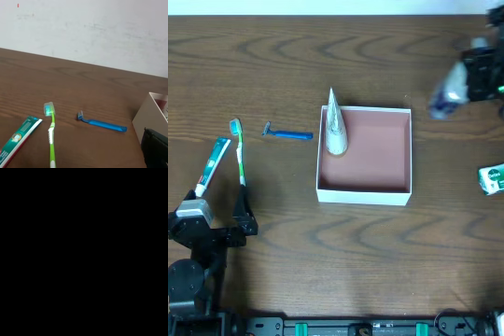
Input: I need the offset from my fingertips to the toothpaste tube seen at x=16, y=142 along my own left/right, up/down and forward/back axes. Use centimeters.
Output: left 8.1; down 12.3; forward 10.9
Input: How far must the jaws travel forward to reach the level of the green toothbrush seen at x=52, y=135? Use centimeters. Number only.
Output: 14.1
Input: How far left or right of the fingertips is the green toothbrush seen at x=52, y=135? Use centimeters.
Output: left 2.7
